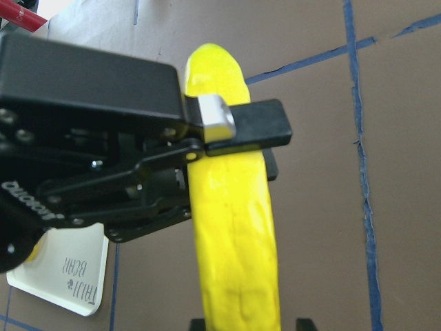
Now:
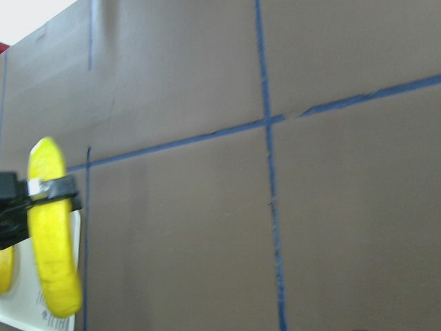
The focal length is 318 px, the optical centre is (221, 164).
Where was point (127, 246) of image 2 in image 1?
hidden
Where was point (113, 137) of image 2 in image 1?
hidden
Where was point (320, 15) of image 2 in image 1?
out of view
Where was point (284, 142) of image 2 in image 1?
[375, 68]
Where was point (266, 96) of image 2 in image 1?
[350, 19]
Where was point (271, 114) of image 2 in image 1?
[356, 39]
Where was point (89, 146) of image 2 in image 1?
hidden
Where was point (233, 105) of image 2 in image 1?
[306, 34]
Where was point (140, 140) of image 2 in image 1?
hidden
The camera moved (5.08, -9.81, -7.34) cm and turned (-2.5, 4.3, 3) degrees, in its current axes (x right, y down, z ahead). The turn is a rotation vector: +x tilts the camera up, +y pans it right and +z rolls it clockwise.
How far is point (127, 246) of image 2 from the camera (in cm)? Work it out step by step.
Match in image 1: hidden, so can't triangulate
Depth by eye ≈ 56.3 cm
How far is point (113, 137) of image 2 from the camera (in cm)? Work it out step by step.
Match in image 1: hidden, so can't triangulate
Depth by eye ≈ 61.9 cm
